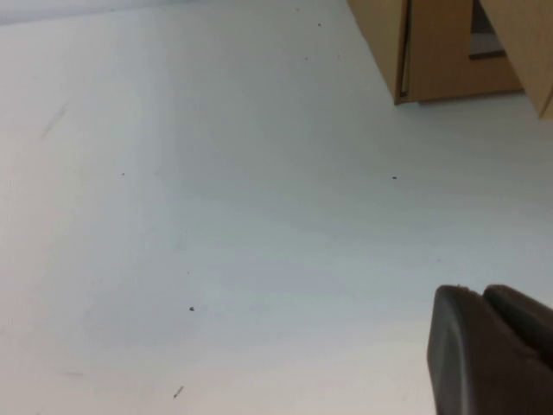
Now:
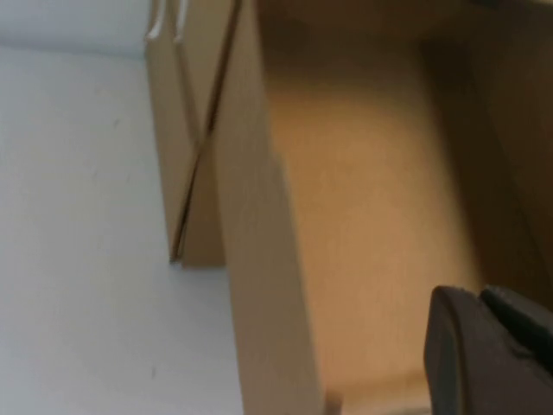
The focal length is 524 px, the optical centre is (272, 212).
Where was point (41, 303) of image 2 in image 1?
[266, 146]
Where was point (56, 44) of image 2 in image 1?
out of view
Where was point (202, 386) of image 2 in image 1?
[451, 197]
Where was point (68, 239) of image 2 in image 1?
[284, 103]
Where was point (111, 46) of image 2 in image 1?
out of view
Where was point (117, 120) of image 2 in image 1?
[316, 22]
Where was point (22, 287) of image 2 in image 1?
[247, 137]
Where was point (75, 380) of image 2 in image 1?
[309, 198]
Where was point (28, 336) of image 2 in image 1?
[258, 170]
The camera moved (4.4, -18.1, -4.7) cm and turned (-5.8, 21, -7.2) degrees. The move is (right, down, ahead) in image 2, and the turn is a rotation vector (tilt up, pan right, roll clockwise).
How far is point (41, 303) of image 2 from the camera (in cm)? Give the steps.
In image 1: (266, 146)
Lens distortion: small
Without the rotation = (266, 146) rotated by (5.8, -21, 7.2) degrees = (75, 71)
Disparity in y = 71 − 303 = -232 px
Pixels from centre = 71 − 212 = -141 px
Depth = (focal length × move down − pixels from centre × move ahead) / disparity = (524 × (-18.1) − (-141) × (-4.7)) / (-232) = (-9484.4 − 662.7) / (-232) = -10147.1 / (-232) = 43.7 cm
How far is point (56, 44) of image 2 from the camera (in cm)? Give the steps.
In image 1: out of view, so can't triangulate
Estimated depth ≈ 69.0 cm
